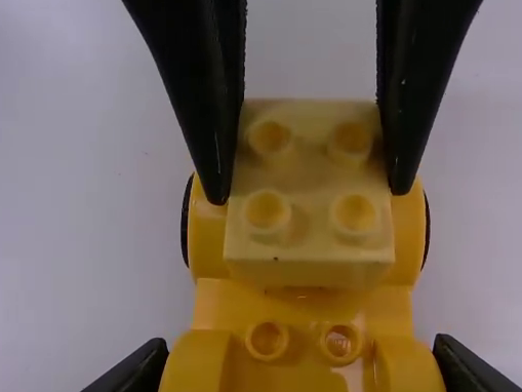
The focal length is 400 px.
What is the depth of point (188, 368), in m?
0.077
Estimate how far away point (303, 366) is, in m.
0.085
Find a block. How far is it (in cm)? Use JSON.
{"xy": [310, 223], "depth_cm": 7.9}
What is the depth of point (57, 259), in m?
0.116
